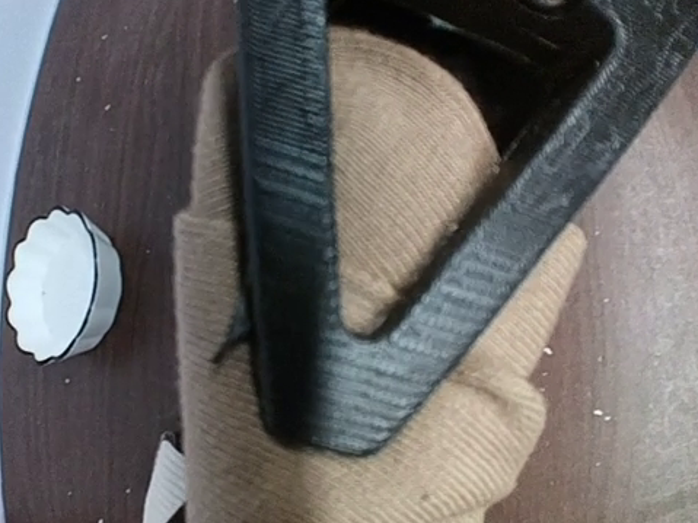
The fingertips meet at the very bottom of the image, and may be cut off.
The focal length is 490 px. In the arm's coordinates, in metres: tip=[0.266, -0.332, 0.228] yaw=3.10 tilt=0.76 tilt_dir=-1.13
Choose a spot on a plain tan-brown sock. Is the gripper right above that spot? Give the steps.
Plain tan-brown sock: at (284, 522)
Where the gripper would land: (324, 518)
Error right in the picture ≈ 0.012 m, after correcting for the viewing angle (in raw pixels, the point is left of the landing spot)
Error up in the picture ≈ 0.011 m
Picture right, in the arm's axes = (cos(yaw), sin(yaw)) = (cos(3.10), sin(3.10)) = (-0.999, 0.042)
Picture up, in the arm's axes = (-sin(yaw), cos(yaw)) = (-0.042, -0.999)
Move = error right * picture right + error up * picture up = 0.012 * (-0.999, 0.042) + 0.011 * (-0.042, -0.999) = (-0.012, -0.010) m
Target = tip + move = (0.266, -0.332) + (-0.012, -0.010) = (0.254, -0.342) m
Length of the move = sqrt((-0.012)^2 + (-0.010)^2) = 0.016 m
Lined up (within 0.02 m)? 0.016 < 0.02, so yes
